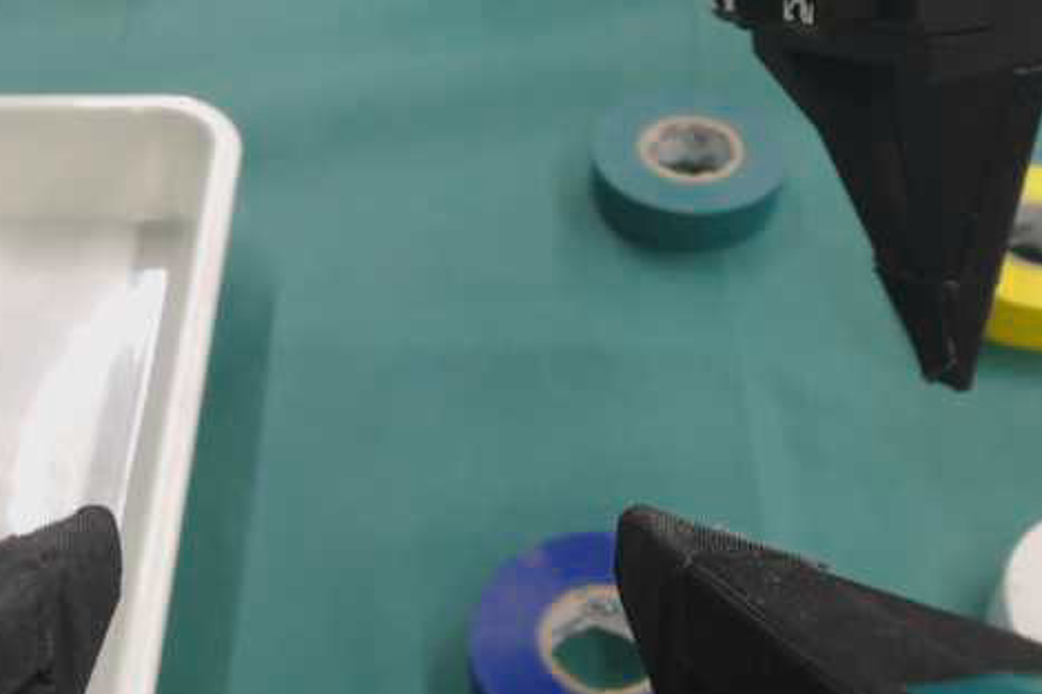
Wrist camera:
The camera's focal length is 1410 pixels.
distance from the yellow tape located at 1036,313 to the white tape roll located at 1036,606 is roughly 4.8 in
The blue tape located at 663,209 has a width of 2.7 in.
Of the white tape roll and the yellow tape located at 1036,313, the camera is closer to the white tape roll.
The z-distance from the camera to the blue tape located at 663,209 is 19.8 in.
